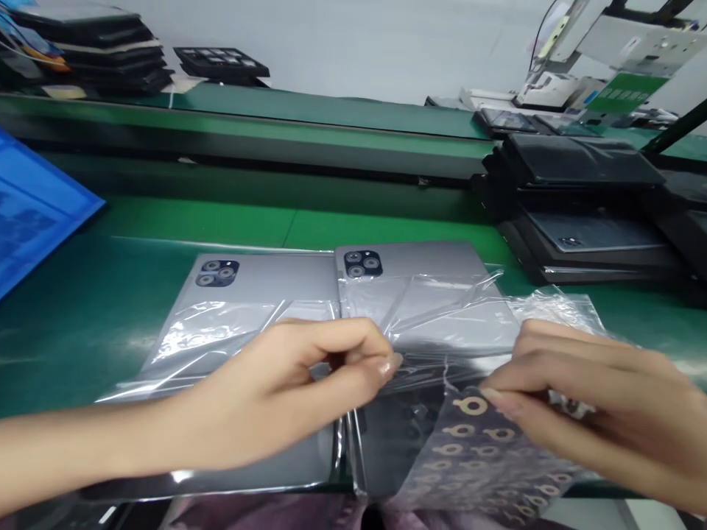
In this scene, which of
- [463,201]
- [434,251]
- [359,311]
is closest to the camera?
[359,311]

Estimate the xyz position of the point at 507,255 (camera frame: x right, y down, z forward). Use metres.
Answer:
(0.294, -0.026, 0.424)

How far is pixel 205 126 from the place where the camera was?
27.74 inches

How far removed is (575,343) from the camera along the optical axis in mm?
99

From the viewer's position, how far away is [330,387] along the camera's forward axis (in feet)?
0.314

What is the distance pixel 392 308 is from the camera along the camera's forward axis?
0.734 ft

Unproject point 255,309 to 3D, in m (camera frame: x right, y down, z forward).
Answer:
(-0.101, 0.062, 0.255)

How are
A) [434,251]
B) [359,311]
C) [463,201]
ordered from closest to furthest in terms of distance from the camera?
1. [359,311]
2. [434,251]
3. [463,201]

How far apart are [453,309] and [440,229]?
300mm

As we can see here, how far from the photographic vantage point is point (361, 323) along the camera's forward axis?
0.365 feet

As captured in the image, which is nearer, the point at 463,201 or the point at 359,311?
the point at 359,311

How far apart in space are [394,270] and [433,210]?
335 mm

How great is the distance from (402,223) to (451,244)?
216 millimetres

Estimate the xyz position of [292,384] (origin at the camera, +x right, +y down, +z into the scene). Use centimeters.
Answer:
(-2.5, 6.5, 9.9)

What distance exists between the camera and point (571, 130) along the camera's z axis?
2.343ft

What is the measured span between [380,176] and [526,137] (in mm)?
310

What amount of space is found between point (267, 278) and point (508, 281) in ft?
1.275

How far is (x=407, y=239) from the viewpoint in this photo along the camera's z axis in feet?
1.464

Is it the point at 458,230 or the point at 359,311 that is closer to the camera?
the point at 359,311

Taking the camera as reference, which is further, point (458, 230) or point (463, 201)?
point (463, 201)

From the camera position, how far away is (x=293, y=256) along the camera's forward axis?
29.6 centimetres

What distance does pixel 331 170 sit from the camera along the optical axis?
580mm

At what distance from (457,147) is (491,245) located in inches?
18.53
